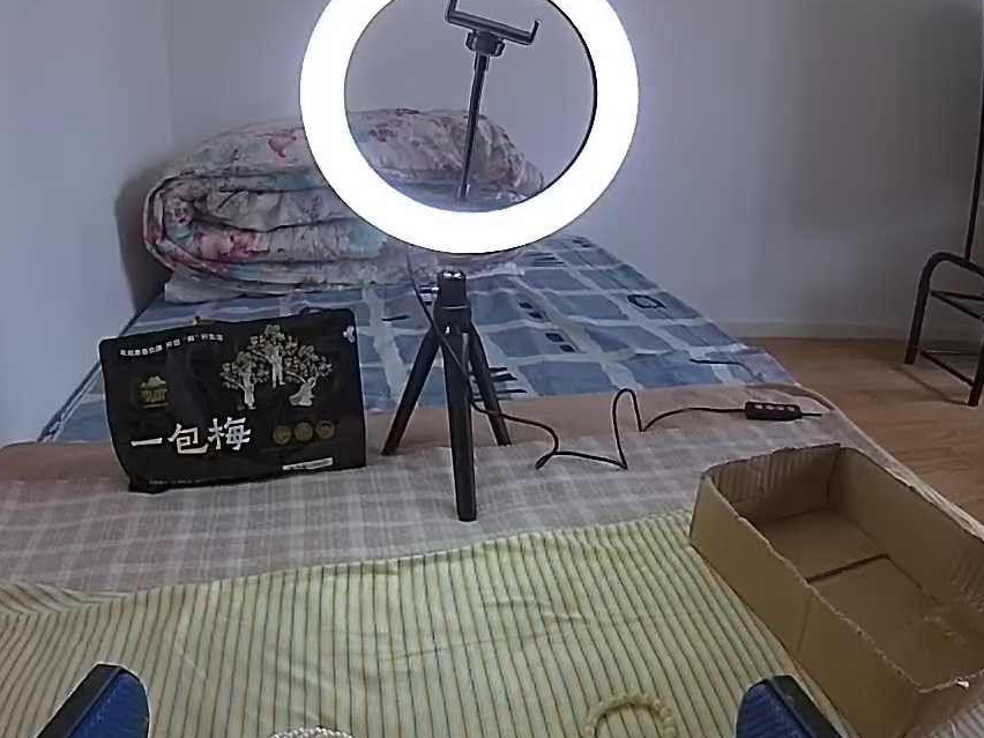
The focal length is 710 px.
Q: Would a 70 mm slot accommodate the black bag widthwise? (Y/N)
A: N
Q: How far do you reckon the black bag at (205, 404) is from the cardboard box at (885, 597)? Tell me briefly.
A: About 591 mm, straight-line.
Q: How far into the scene is the black bag, counting from the camera? Tell me briefly.
A: It's 613 mm away.
Q: What's the depth to the cardboard box at (885, 597)? Tell me briefly.
A: Depth: 460 mm.
